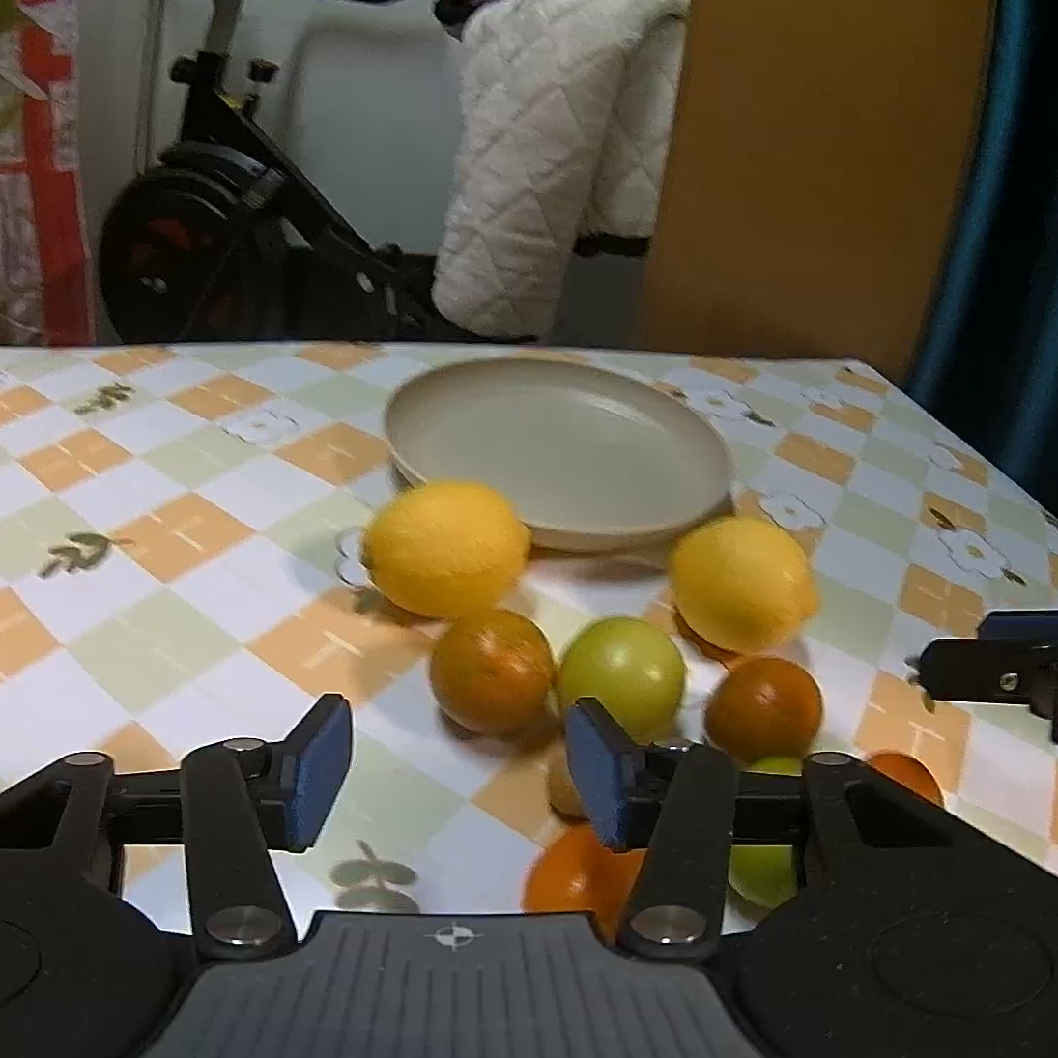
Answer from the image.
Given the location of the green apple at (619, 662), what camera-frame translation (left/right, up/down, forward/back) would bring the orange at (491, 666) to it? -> right by 4.3 cm / up by 0.1 cm / back by 0.2 cm
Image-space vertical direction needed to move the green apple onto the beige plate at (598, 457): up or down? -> up
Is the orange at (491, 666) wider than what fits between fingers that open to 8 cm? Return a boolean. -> false
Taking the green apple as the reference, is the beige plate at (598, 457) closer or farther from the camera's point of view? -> farther
